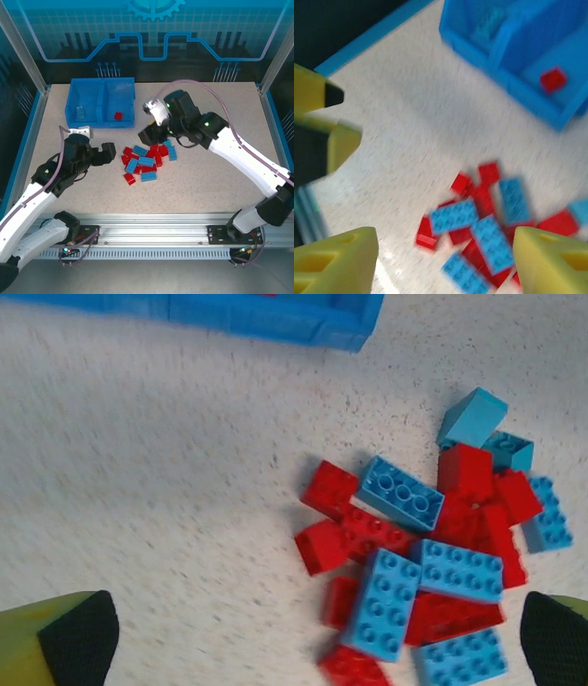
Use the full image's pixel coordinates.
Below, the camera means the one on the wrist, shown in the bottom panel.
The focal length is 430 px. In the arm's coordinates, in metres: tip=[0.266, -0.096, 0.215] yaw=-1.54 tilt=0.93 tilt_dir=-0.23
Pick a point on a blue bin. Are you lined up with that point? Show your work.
Blue bin: at (280, 315)
Spot straight below the gripper: (215, 635)
Error right in the picture: about 0.021 m
Error up in the picture: about 0.217 m
Picture right, in the arm's axes = (cos(yaw), sin(yaw)) = (cos(-1.54), sin(-1.54)) = (0.031, -1.000)
Picture up, in the arm's axes = (-sin(yaw), cos(yaw)) = (1.000, 0.031)
Move = error right * picture right + error up * picture up = 0.021 * (0.031, -1.000) + 0.217 * (1.000, 0.031) = (0.218, -0.014) m
Goal = tip + move = (0.266, -0.096) + (0.218, -0.014) = (0.484, -0.110) m
Length of the move = sqrt(0.218^2 + (-0.014)^2) = 0.218 m
Lined up (within 0.02 m)? 0.218 >= 0.02, so no
